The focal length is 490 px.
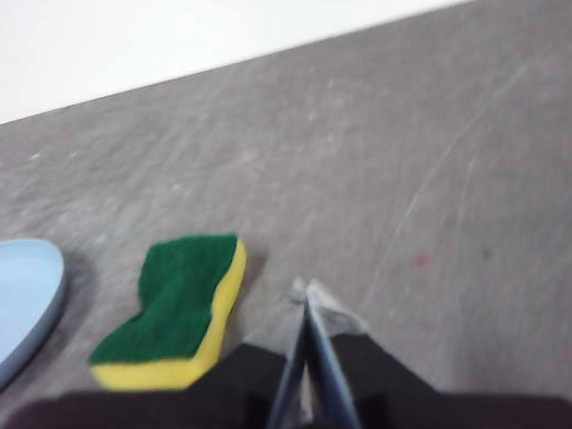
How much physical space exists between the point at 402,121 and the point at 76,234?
32.1 centimetres

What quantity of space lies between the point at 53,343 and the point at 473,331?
27.8 centimetres

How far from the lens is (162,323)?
28.4cm

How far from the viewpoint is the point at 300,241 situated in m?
0.356

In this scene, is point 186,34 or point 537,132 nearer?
point 537,132

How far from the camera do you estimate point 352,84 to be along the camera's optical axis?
557 mm

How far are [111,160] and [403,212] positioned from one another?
388 millimetres

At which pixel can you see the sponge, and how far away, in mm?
(172, 309), 290 mm

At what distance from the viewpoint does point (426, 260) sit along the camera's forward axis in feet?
0.983

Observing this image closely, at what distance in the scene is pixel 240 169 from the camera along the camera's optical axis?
1.560 ft

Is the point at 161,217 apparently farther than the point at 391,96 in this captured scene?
No

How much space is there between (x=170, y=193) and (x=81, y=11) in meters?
0.454

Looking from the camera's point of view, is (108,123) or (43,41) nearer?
(108,123)

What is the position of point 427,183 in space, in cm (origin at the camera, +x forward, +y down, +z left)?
(36.1, -2.3, -10.5)

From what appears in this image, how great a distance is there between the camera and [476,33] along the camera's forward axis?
1.859 feet

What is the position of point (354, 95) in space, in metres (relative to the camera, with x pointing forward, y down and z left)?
(0.532, -0.131, -0.075)

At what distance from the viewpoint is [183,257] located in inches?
12.82

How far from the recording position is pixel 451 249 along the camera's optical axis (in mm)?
300
